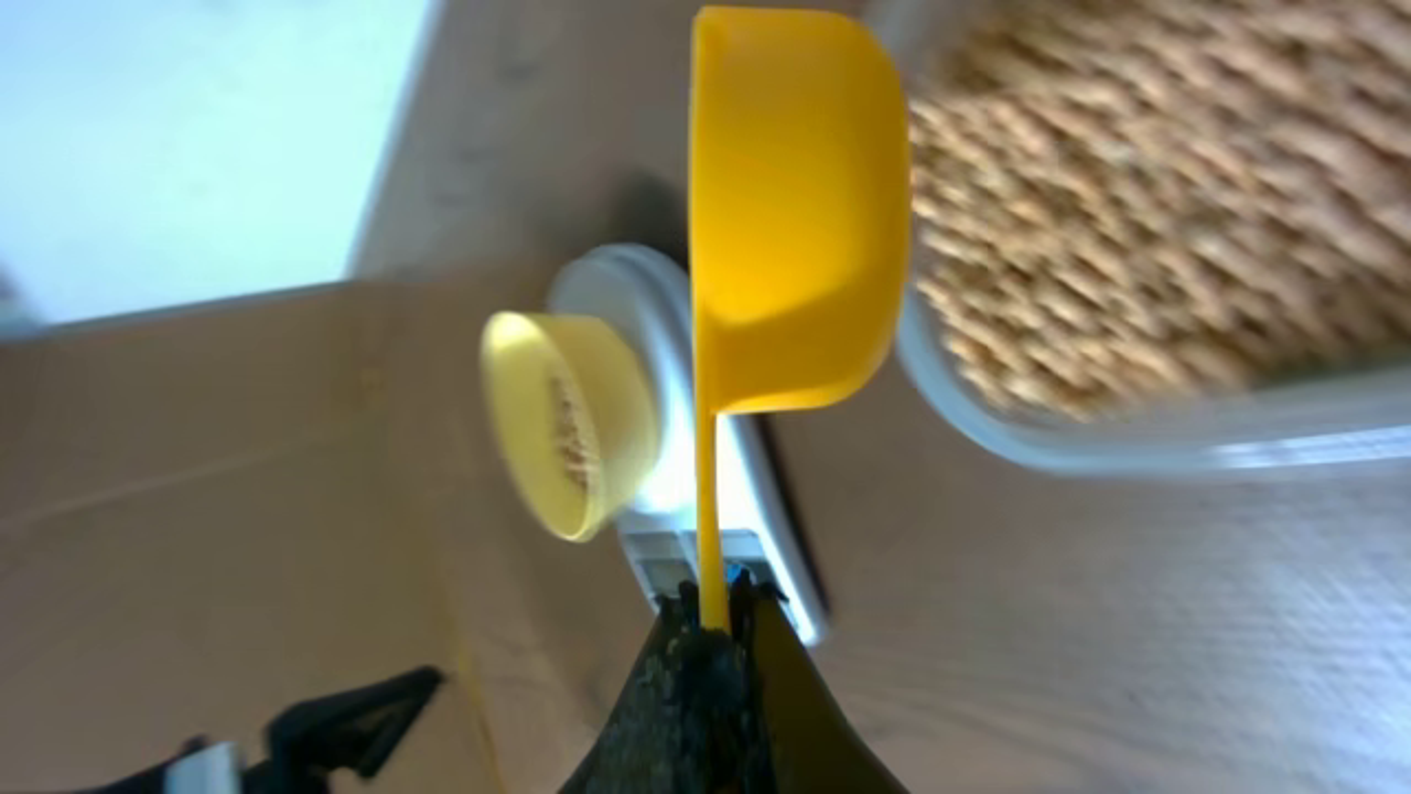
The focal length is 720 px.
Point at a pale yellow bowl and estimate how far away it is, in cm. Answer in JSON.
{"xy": [521, 362], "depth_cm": 39.1}
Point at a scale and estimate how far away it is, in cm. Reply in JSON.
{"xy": [625, 285], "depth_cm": 34.5}
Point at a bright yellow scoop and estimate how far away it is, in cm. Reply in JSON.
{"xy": [801, 195], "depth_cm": 10.0}
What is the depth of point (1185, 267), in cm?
14.3
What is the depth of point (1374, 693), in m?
0.18
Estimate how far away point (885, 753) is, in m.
0.34
